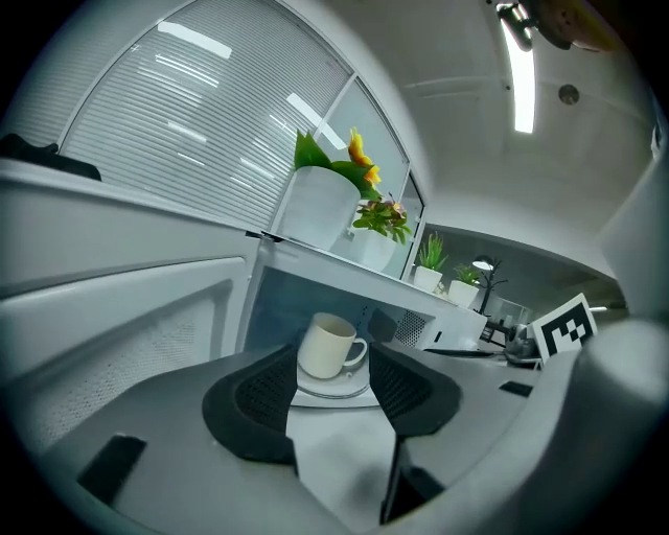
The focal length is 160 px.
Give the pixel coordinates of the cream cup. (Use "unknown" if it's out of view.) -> (330, 344)
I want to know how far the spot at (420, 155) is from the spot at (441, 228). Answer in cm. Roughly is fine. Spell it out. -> One hundred fifteen centimetres.
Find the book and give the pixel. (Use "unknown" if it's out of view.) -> unknown
